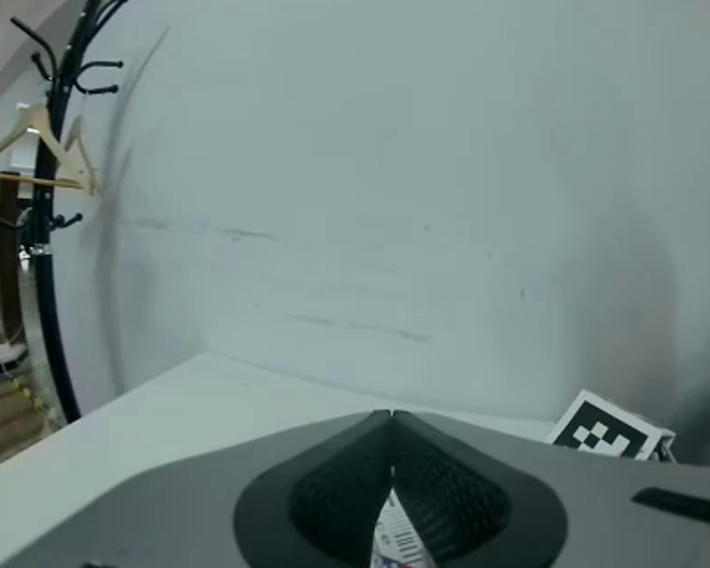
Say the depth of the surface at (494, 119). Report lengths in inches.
I'd estimate 16.2 inches.

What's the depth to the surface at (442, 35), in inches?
I'd estimate 15.9 inches.

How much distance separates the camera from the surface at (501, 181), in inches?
The depth is 16.8 inches.

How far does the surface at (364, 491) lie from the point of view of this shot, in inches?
It's roughly 3.4 inches from the lens.

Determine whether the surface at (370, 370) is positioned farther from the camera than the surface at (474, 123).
Yes

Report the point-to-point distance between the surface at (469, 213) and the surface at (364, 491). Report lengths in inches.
18.1 inches or so.

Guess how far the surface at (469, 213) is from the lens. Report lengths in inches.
Its depth is about 17.6 inches.

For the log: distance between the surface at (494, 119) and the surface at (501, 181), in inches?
They're about 4.7 inches apart.

